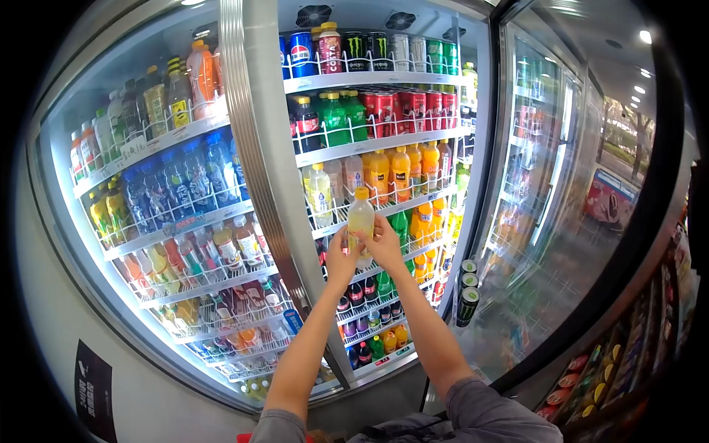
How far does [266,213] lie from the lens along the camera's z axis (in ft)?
1.33

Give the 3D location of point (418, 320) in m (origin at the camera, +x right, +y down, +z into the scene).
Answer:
(0.109, 0.198, 0.394)

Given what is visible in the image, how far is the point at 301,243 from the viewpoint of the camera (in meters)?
0.52

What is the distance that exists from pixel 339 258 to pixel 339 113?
0.38 meters

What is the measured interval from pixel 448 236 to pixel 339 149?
0.80 m

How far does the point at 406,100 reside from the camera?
69.2 cm

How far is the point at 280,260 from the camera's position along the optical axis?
1.545 ft

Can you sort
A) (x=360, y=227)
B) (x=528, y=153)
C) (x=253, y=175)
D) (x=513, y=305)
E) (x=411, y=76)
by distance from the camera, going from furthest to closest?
(x=528, y=153) > (x=513, y=305) > (x=411, y=76) > (x=360, y=227) > (x=253, y=175)

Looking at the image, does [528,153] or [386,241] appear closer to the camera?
[386,241]

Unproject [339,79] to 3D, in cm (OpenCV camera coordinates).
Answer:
(-5.4, -34.2, 49.2)

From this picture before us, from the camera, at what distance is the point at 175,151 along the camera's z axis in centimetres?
43.6

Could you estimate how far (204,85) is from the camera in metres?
0.39

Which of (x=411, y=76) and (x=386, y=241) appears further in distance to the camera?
(x=411, y=76)

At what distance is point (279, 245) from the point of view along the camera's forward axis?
1.481ft

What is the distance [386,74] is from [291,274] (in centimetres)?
57.8

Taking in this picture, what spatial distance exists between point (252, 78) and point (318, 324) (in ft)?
1.53

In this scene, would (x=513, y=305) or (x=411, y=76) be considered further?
(x=513, y=305)

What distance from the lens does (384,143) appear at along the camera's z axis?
638 millimetres

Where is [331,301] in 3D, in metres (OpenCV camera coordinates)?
(-0.058, 0.165, 0.421)

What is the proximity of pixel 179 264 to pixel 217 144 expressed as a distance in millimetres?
408

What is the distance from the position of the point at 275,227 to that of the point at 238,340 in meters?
0.75

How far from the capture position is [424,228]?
98.5cm

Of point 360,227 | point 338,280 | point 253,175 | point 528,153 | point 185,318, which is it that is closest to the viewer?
point 253,175
